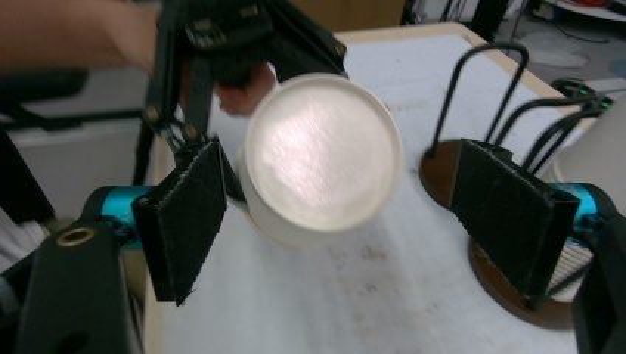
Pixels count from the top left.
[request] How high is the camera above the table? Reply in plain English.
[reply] The camera is 25.0 cm above the table.
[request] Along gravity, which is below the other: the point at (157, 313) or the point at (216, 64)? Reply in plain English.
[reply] The one that's lower is the point at (157, 313).
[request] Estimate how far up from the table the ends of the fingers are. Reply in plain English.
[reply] To bring its tips level with the table, the hand must descend 16.4 cm.
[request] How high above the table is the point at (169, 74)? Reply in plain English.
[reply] The point at (169, 74) is 16.0 cm above the table.
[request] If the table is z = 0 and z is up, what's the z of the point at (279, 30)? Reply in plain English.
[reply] Relative to the table, the height of the point at (279, 30) is 16.7 cm.
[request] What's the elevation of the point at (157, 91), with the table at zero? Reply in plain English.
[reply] Relative to the table, the height of the point at (157, 91) is 15.7 cm.
